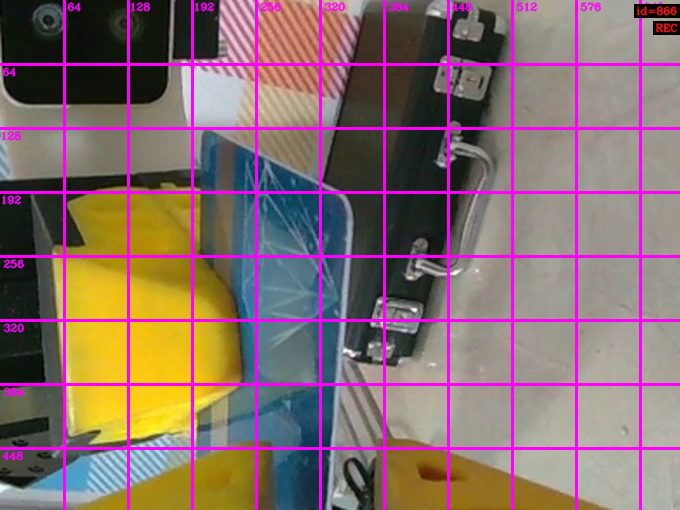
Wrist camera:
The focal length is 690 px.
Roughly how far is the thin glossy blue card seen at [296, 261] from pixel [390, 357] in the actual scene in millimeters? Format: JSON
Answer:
{"estimate_mm": 504}
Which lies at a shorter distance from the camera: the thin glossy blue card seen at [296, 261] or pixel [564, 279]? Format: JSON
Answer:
{"estimate": "thin glossy blue card seen at [296, 261]"}
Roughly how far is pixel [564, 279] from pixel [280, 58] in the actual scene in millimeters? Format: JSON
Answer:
{"estimate_mm": 395}
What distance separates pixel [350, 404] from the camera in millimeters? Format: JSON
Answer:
{"estimate_mm": 723}
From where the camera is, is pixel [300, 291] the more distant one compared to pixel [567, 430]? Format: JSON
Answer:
{"estimate": false}
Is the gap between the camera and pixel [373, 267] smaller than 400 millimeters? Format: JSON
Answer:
{"estimate": false}
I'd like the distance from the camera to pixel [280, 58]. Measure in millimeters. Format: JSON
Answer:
{"estimate_mm": 685}
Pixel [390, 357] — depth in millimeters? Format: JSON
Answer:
{"estimate_mm": 586}
